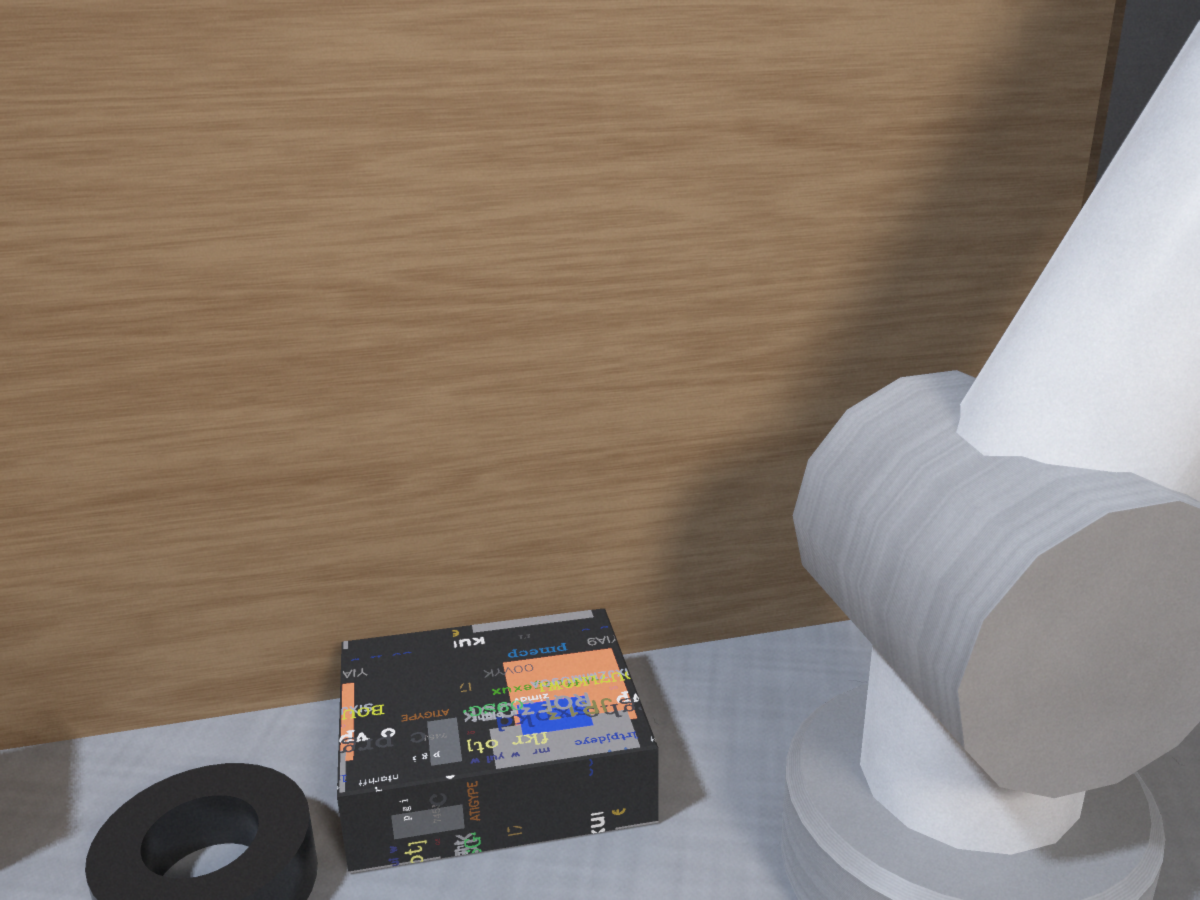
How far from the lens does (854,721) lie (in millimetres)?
319

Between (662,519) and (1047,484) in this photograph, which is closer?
(1047,484)

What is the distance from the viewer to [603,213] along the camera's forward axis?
34.1cm

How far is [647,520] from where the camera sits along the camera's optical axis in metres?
0.39

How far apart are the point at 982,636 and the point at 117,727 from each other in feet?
0.98

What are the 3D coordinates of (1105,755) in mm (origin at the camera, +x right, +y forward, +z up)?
(117, 246, -70)

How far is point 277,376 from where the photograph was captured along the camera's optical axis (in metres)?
0.34

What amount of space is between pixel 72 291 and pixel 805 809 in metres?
0.26

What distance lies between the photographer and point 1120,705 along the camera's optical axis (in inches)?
9.46

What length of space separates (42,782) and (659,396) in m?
0.24

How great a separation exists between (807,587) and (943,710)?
183 mm

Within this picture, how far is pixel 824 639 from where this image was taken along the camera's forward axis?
0.42 m

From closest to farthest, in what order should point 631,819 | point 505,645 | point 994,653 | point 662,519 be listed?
point 994,653
point 631,819
point 505,645
point 662,519

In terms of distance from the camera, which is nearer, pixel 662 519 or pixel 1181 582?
pixel 1181 582

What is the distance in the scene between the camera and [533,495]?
1.232 ft

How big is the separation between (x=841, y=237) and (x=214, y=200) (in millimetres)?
202

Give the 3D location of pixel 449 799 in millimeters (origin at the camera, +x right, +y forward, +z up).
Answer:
(-44, 310, -102)

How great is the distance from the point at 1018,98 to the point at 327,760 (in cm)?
32.2

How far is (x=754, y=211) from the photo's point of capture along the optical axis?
13.87 inches

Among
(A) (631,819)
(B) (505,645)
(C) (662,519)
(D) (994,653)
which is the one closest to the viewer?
(D) (994,653)

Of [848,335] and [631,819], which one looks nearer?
[631,819]

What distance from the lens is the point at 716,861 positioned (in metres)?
0.32

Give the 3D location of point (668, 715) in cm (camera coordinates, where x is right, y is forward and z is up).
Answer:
(2.4, 37.8, -9.4)
